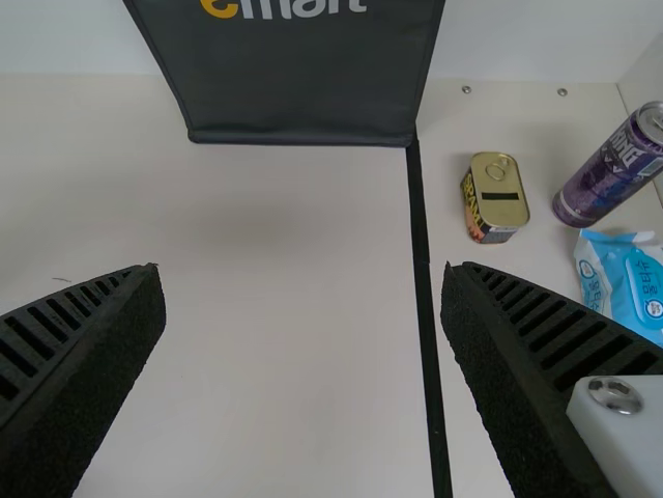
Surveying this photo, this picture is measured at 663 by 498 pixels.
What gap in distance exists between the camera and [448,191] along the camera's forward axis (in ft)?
1.681

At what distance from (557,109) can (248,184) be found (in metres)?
0.447

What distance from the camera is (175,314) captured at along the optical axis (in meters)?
0.442

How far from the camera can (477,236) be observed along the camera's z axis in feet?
1.548

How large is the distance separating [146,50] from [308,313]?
43.0 centimetres

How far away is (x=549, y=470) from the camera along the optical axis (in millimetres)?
62

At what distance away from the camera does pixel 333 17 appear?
0.380 metres

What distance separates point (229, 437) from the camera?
392 millimetres

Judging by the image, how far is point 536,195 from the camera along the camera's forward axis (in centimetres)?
51.3

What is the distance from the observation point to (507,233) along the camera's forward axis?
45.4 centimetres

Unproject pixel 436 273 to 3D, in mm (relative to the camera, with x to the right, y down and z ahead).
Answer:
(119, 28, 466)

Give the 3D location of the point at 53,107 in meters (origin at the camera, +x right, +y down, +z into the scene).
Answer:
(-0.390, -0.197, 0.563)

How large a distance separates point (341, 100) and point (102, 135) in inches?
12.94

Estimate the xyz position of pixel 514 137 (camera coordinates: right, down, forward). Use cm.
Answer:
(24.8, -15.1, 55.1)

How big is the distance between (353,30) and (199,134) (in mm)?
245

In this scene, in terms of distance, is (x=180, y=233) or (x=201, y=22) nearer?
(x=201, y=22)

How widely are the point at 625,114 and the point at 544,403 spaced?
2.192 feet

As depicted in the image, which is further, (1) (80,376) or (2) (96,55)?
(2) (96,55)

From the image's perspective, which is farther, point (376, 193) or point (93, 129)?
point (93, 129)

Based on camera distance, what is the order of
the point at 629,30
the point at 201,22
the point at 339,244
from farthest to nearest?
the point at 629,30 > the point at 339,244 > the point at 201,22

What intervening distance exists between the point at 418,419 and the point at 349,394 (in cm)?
7.1

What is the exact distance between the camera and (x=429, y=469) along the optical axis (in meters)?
0.383

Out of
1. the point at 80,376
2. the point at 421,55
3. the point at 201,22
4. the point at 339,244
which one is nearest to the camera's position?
the point at 80,376
